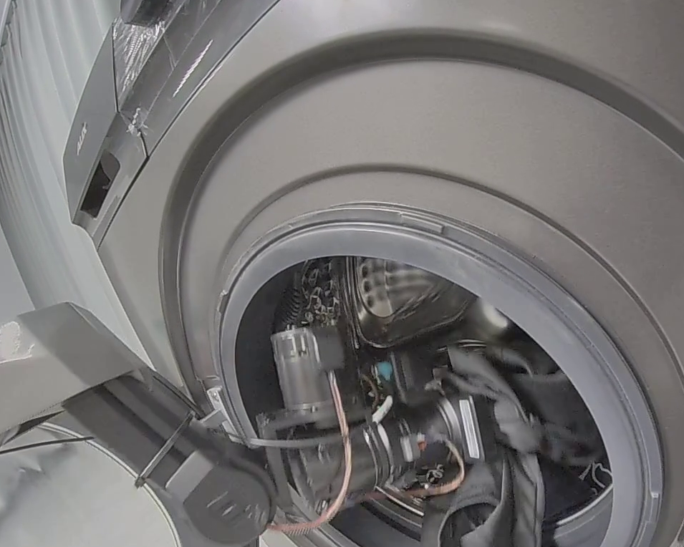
- What's nearer the camera in this picture, the surface at column 590, row 182 or the surface at column 359, row 79?
[a] the surface at column 359, row 79
[b] the surface at column 590, row 182
- [b] the surface at column 590, row 182
- Determine the distance from the surface at column 523, row 102 to the surface at column 431, row 120.
[a] 4 centimeters
[b] 2 centimeters
- [a] 4 centimeters
- what is distance of the surface at column 431, row 120 to the camera
[a] 35 centimeters
[b] 9 centimeters
[c] 22 centimeters
[d] 14 centimeters
- [d] 14 centimeters
- Quick check: how far is the surface at column 359, row 79 from the surface at column 590, row 182?
[a] 18 centimeters
[b] 10 centimeters
[c] 3 centimeters
[d] 5 centimeters
- [b] 10 centimeters
- Need depth of the surface at column 523, row 102 from the camera.
[a] 7 centimeters
[b] 3 centimeters
[c] 12 centimeters
[d] 4 centimeters
- [c] 12 centimeters
- Camera distance of the surface at column 559, row 216?
[a] 17 centimeters
[b] 12 centimeters
- [b] 12 centimeters
- The surface at column 268, row 367: less than 70 centimeters from camera?
[a] Yes
[b] No
- [a] Yes
- What distance is the surface at column 150, row 250 from the camera at?
[a] 30 centimeters
[b] 16 centimeters
[c] 8 centimeters
- [a] 30 centimeters
